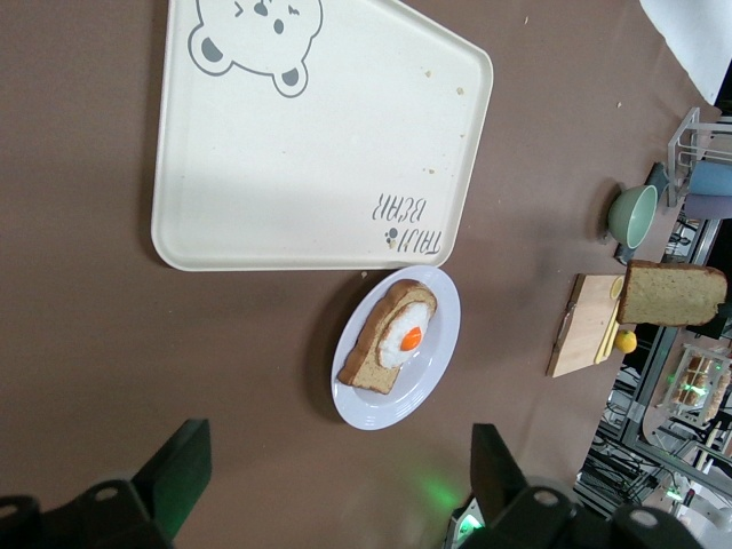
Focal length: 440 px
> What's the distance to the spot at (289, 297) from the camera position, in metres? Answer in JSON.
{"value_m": 0.453}
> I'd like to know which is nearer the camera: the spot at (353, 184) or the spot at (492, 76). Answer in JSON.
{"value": "spot at (353, 184)"}
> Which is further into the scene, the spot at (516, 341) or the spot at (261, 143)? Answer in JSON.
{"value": "spot at (516, 341)"}
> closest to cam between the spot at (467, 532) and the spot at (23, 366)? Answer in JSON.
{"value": "spot at (23, 366)"}
